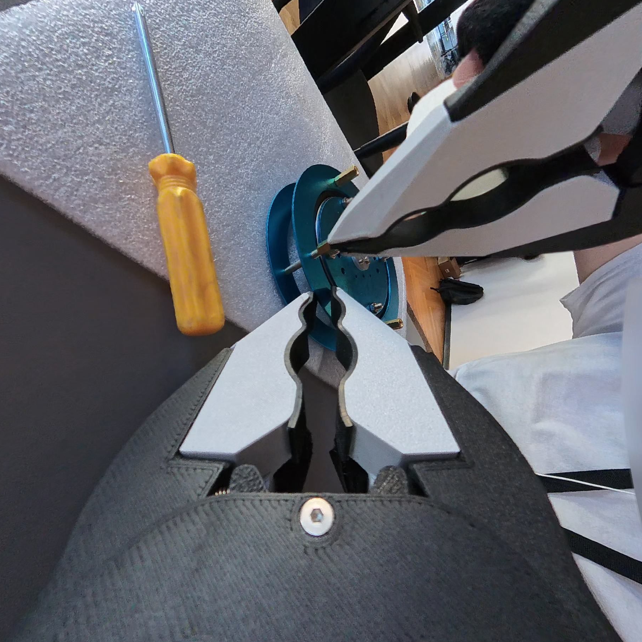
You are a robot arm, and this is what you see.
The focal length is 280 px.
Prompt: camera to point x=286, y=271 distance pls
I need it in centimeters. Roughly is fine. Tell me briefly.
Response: Estimated at 16 cm.

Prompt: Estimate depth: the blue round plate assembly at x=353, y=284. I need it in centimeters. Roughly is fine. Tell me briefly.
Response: 18 cm.

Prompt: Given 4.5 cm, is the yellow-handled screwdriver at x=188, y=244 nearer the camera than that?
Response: no

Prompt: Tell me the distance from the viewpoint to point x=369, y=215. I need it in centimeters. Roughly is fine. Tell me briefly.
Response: 11 cm or so.

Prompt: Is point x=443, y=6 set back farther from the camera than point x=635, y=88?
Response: yes

